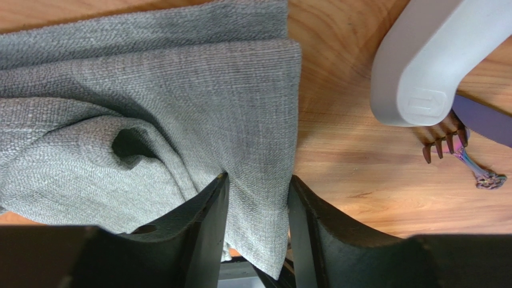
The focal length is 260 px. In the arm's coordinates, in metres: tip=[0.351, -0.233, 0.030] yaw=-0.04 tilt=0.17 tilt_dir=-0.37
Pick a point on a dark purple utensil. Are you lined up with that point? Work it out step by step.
Dark purple utensil: pixel (487, 120)
Where the gripper would land: (258, 179)
Offset right in the image ≈ 0.142 m
Offset up in the image ≈ 0.017 m
Image right, in the arm's axes = (cos(yaw), sin(yaw)) = (cos(-0.04), sin(-0.04)) = (0.999, -0.040)
Image up, in the arm's axes = (-sin(yaw), cos(yaw)) = (0.040, 0.999)
Move = offset right · image right + offset up · image up = 0.142 · (0.999, -0.040) + 0.017 · (0.040, 0.999) = (0.143, 0.011) m
New position = tip + move = (0.351, -0.233) + (0.143, 0.011) = (0.494, -0.222) m
Distance to move = √(0.143² + 0.011²) = 0.143 m
Lined up (within 0.02 m)? 0.143 ≥ 0.02, so no
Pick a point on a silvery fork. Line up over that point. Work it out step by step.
Silvery fork: pixel (459, 150)
Where the gripper would land: (258, 179)
Offset right in the image ≈ 0.144 m
Offset up in the image ≈ -0.014 m (as if seen from straight overhead; perspective puts the point's pixel above the landing spot)
Image right, in the arm's axes = (cos(yaw), sin(yaw)) = (cos(-0.04), sin(-0.04)) = (0.999, -0.040)
Image up, in the arm's axes = (-sin(yaw), cos(yaw)) = (0.040, 0.999)
Move = offset right · image right + offset up · image up = 0.144 · (0.999, -0.040) + (-0.014) · (0.040, 0.999) = (0.143, -0.020) m
New position = tip + move = (0.351, -0.233) + (0.143, -0.020) = (0.494, -0.253) m
Distance to move = √(0.143² + (-0.020)²) = 0.144 m
Lined up already (within 0.02 m)? 0.144 ≥ 0.02, so no
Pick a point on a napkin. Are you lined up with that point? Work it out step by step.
Napkin: pixel (180, 90)
Where the gripper would land: (258, 179)
Offset right in the image ≈ -0.030 m
Offset up in the image ≈ 0.062 m
Image right, in the arm's axes = (cos(yaw), sin(yaw)) = (cos(-0.04), sin(-0.04)) = (0.999, -0.040)
Image up, in the arm's axes = (-sin(yaw), cos(yaw)) = (0.040, 0.999)
Move = offset right · image right + offset up · image up = -0.030 · (0.999, -0.040) + 0.062 · (0.040, 0.999) = (-0.027, 0.063) m
New position = tip + move = (0.351, -0.233) + (-0.027, 0.063) = (0.324, -0.170) m
Distance to move = √((-0.027)² + 0.063²) = 0.069 m
Lined up (within 0.02 m)? 0.069 ≥ 0.02, so no
